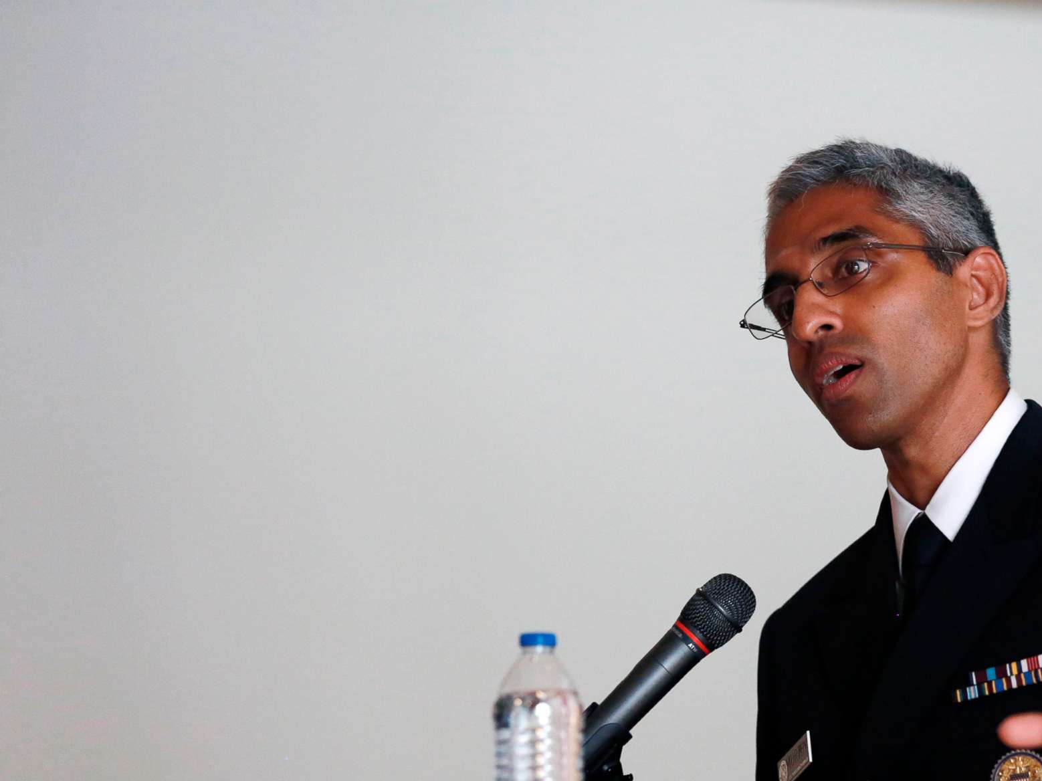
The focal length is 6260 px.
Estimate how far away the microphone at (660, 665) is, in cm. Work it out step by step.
Edge pixels: (581, 749), (748, 584)
True span across the view ≈ 17.7 cm
Apparent span = sqrt((748 - 581)^2 + (749 - 584)^2) = 235 px
Distance from the camera = focal length * true span / apparent span = 6260 * 17.7 / 235 = 471.5 cm
